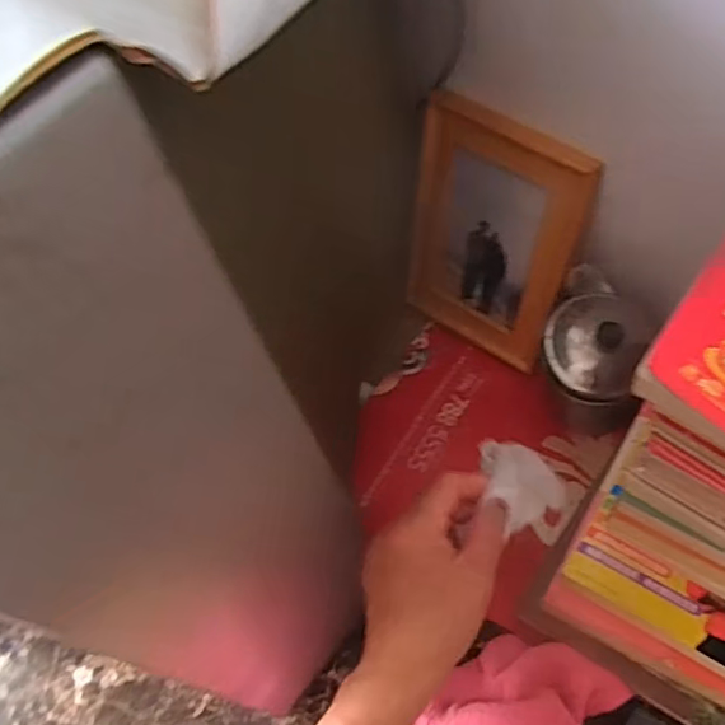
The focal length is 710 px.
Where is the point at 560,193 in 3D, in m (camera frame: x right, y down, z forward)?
(0.152, -0.126, 0.534)

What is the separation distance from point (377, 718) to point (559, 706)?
0.165 metres

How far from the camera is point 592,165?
0.504m

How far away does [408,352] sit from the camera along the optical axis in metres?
0.667

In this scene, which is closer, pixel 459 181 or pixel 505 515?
pixel 505 515

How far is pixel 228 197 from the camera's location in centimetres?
42.2

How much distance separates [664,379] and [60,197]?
0.832ft

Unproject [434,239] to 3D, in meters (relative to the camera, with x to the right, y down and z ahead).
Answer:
(0.069, -0.107, 0.645)

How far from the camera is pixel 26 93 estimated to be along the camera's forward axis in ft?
0.586

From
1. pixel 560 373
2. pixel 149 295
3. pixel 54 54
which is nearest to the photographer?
pixel 54 54

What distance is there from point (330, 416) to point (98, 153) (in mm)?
407

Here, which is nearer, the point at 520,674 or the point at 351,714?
the point at 351,714

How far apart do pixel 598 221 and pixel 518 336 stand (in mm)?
118

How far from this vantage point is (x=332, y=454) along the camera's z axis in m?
0.607

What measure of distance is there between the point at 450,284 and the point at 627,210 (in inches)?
6.64

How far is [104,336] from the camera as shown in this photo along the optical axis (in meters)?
0.222

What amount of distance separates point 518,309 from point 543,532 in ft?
0.642

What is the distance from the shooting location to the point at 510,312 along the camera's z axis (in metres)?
0.626

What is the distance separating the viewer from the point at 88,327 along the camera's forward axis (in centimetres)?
21.8

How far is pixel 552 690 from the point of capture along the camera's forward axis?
0.446 meters

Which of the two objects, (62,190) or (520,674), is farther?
(520,674)

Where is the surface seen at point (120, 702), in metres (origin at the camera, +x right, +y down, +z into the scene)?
(-0.180, 0.261, 0.553)

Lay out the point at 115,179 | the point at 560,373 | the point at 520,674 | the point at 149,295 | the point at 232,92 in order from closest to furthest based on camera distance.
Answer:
the point at 115,179 < the point at 149,295 < the point at 232,92 < the point at 520,674 < the point at 560,373
